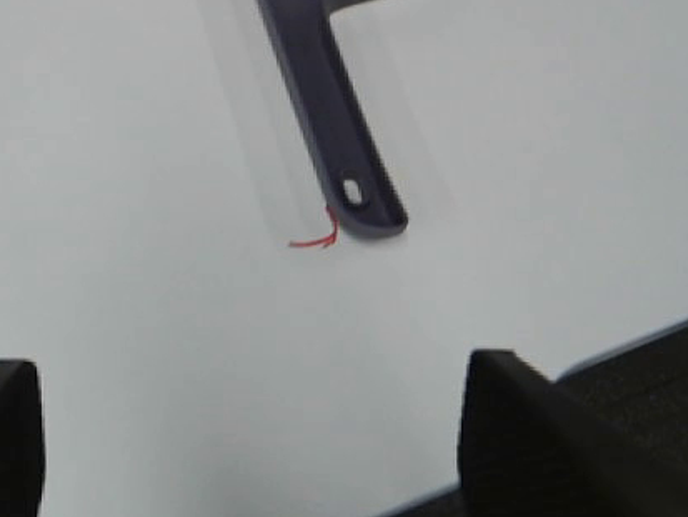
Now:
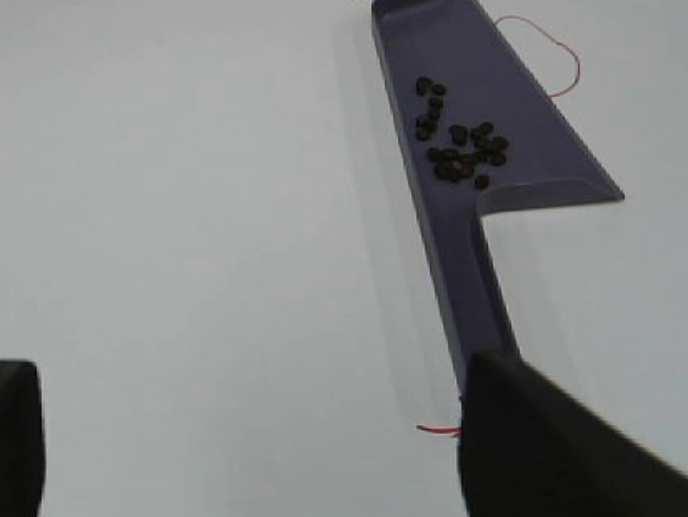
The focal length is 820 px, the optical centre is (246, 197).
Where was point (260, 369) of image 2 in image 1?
[123, 211]
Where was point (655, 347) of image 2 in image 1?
[506, 122]
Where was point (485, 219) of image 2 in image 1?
[333, 16]
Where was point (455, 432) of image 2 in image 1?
[326, 242]
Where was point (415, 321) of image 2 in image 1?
[274, 135]
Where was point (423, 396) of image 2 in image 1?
[291, 210]
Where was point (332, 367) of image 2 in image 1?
[196, 197]
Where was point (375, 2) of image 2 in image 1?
out of view
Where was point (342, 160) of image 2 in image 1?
out of view
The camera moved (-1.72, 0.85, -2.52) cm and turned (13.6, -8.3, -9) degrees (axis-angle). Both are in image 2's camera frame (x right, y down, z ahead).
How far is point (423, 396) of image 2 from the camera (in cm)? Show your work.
Same point in image 1: (291, 210)
Lens distortion: small
Without the rotation = (291, 210) rotated by (-13.6, 8.3, 9) degrees = (397, 428)
Disparity in y = 428 - 396 = 32 px
Pixels from centre = 428 - 197 = 231 px
Depth = (focal length · move down - pixels from centre · move ahead) / disparity = (820 · 0.85 - 231 · (-2.52)) / 32 = (697 - (-582.12)) / 32 = 1279.12 / 32 = 40.0 cm
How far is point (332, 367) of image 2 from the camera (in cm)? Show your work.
Same point in image 1: (196, 197)
Lens distortion: small
Without the rotation = (196, 197) rotated by (-13.6, 8.3, 9) degrees = (300, 396)
Disparity in x = 300 - 332 = -32 px
Pixels from centre = 300 - 246 = 54 px
Depth = (focal length · move right - pixels from centre · move ahead) / disparity = (820 · (-1.72) - 54 · (-2.52)) / (-32) = (-1410.4 - (-136.08)) / (-32) = -1274.32 / (-32) = 39.8 cm
